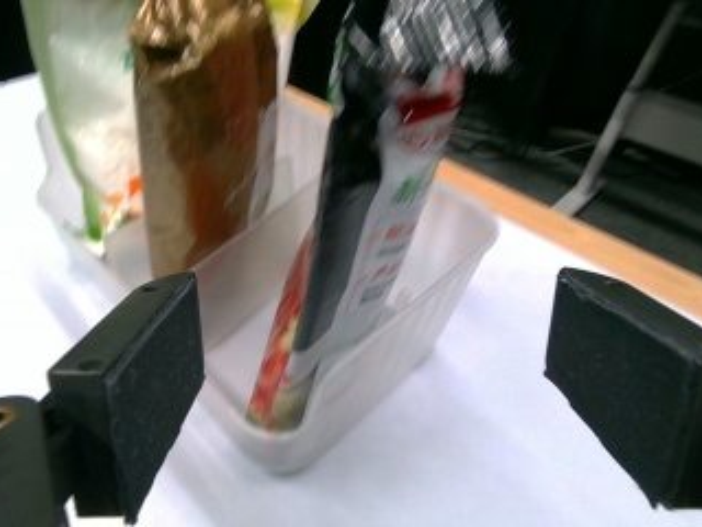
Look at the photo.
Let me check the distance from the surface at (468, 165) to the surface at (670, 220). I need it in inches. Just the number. 26.8
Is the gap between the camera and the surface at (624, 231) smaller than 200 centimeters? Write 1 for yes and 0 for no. 1
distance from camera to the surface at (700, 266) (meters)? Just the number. 1.443
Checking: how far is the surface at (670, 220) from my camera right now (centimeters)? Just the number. 160.5
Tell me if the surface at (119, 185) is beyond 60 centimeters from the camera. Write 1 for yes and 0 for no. 0
